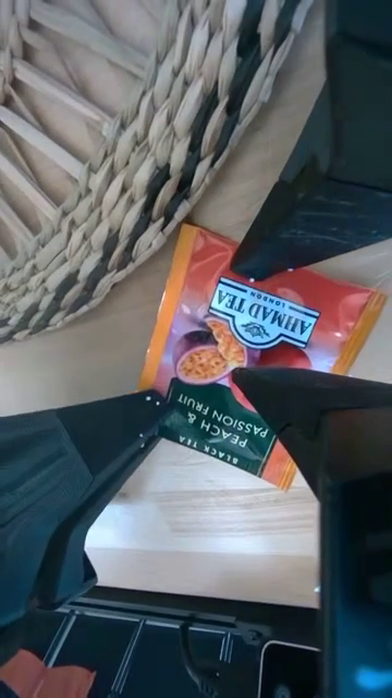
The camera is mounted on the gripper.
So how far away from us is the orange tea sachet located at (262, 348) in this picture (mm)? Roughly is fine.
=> 119 millimetres
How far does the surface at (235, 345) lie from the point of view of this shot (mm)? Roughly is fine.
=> 120 millimetres
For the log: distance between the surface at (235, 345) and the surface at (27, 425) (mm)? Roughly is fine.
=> 80 millimetres
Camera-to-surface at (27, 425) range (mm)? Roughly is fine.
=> 128 millimetres
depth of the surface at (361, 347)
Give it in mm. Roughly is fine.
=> 114 millimetres
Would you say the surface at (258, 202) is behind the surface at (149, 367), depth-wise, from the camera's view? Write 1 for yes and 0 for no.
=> 0
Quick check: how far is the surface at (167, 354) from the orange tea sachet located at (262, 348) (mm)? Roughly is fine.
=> 34 millimetres
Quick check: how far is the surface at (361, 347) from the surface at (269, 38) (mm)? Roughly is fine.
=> 85 millimetres
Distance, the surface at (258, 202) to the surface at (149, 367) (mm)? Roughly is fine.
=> 68 millimetres
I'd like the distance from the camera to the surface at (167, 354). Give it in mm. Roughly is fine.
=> 128 millimetres
